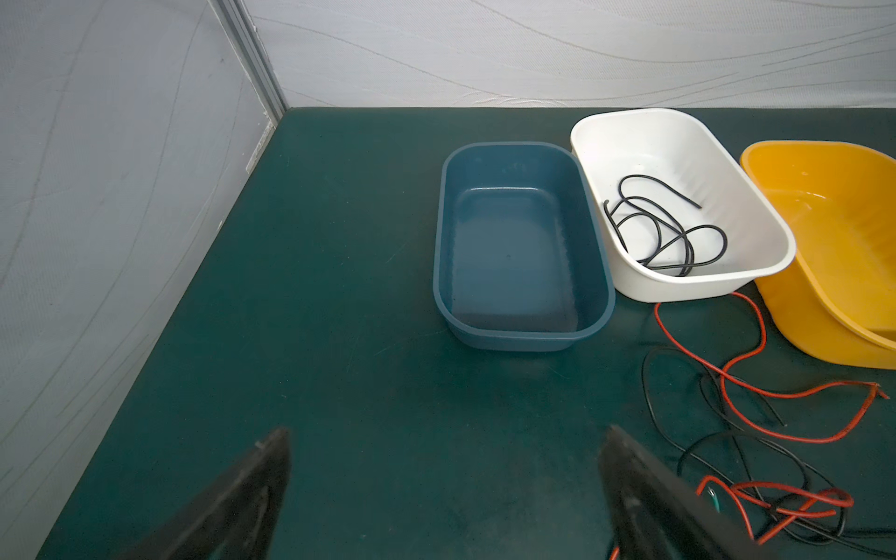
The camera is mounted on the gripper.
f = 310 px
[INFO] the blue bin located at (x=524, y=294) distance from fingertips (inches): 11
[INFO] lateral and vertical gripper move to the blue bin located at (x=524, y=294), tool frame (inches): right 4; down 4
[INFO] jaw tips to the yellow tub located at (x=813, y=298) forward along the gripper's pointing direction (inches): 7
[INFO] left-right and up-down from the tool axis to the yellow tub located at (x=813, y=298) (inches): right 13; down 2
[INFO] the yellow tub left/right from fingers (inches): right 13
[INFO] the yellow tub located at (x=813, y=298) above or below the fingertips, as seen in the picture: above
